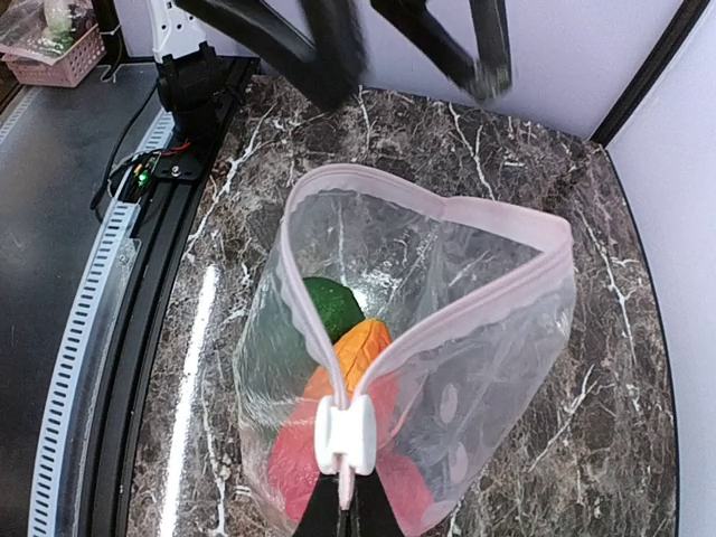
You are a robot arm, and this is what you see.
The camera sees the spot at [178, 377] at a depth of 365mm.
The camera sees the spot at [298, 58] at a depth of 81mm.
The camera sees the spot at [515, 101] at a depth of 639mm.
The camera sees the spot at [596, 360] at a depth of 427mm.
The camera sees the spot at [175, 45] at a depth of 367mm.
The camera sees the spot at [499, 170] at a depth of 557mm.
